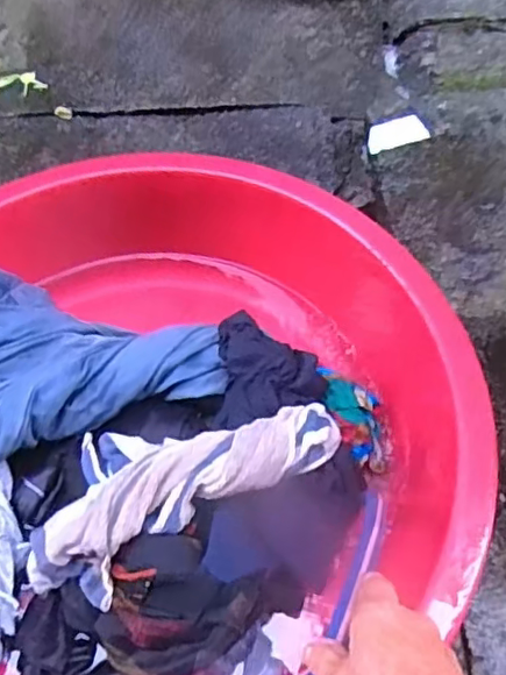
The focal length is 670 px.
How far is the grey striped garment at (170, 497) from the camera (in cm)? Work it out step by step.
Edges: (40, 593), (321, 404)
Physical size: about 33.1 cm
Size in pixels = sqrt((321 - 40)^2 + (593 - 404)^2) = 339 px
Depth = focal length * physical size / size in pixels = 670 * 33.1 / 339 = 65.4 cm
